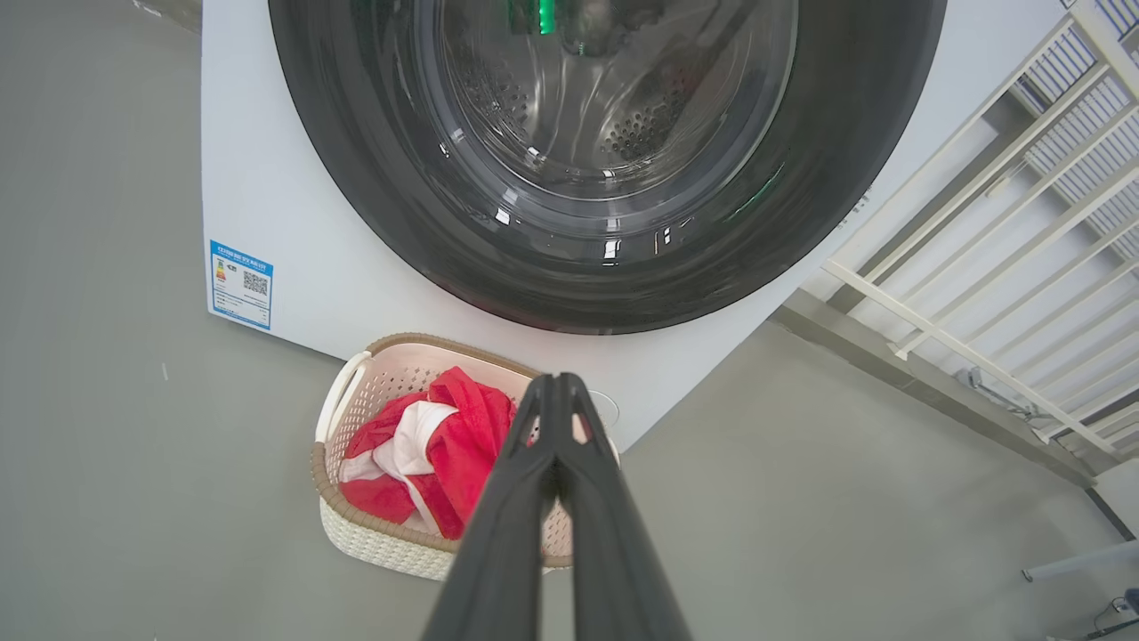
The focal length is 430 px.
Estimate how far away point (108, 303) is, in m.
0.459
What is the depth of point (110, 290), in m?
0.469
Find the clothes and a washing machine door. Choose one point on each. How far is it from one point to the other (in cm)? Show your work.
Clothes: pixel (464, 436), depth ~ 45.3 cm
Washing machine door: pixel (374, 178), depth ~ 39.0 cm
Gap across the image ~ 26.0 cm
Depth gap = 45.3 - 39.0 = 6.3 cm
Straight-line distance = sqrt(gap across the image**2 + depth gap**2) = sqrt(26.0**2 + 6.3**2) = 26.8 cm
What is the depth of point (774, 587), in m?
0.754
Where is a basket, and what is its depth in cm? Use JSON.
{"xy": [365, 542], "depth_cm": 41.3}
